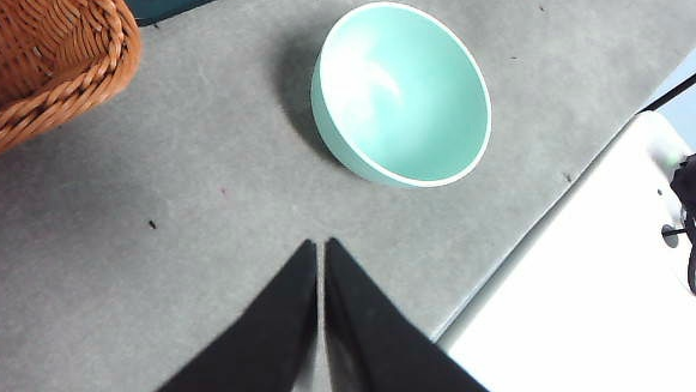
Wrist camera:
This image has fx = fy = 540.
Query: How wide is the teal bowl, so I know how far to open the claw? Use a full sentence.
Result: The teal bowl has a width of 11.8 centimeters.
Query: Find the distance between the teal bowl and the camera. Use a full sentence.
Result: From where the picture was taken, the teal bowl is about 39.5 centimeters away.
